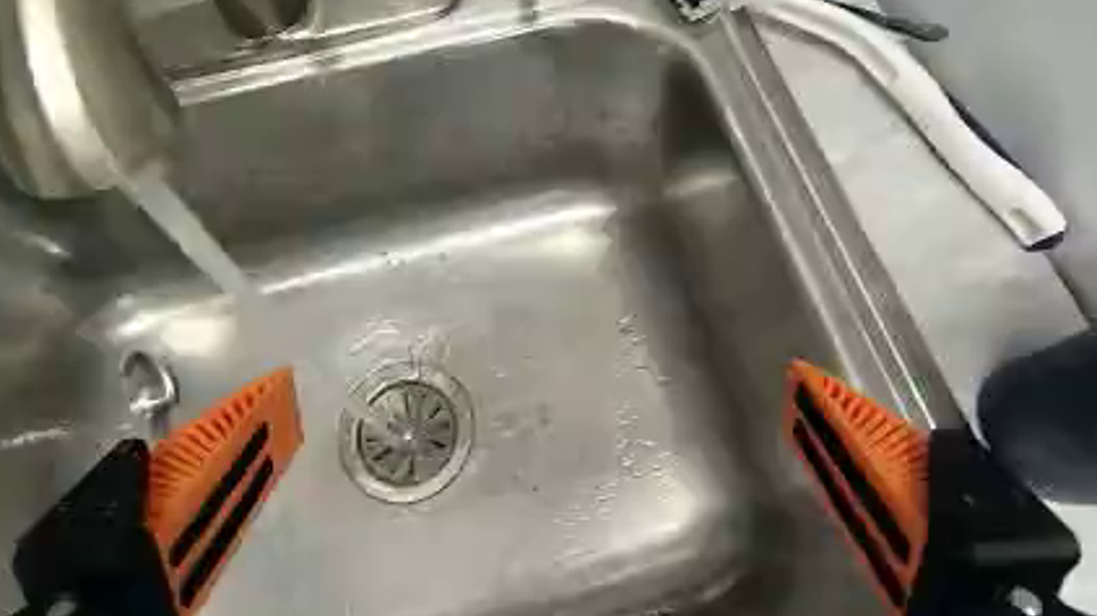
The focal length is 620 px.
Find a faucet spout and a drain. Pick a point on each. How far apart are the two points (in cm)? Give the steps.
Faucet spout: pixel (81, 113), depth: about 17.4 cm
Drain: pixel (404, 430), depth: about 52.3 cm
Offset across the image: about 20.0 cm
Depth offset = 52.3 - 17.4 = 34.9 cm
Total distance = sqrt(offset across the image^2 + depth offset^2) = sqrt(20.0^2 + 34.9^2) = 40.2 cm
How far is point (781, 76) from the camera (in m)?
0.399
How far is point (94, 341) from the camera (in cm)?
51.0
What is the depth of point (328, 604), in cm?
46.8
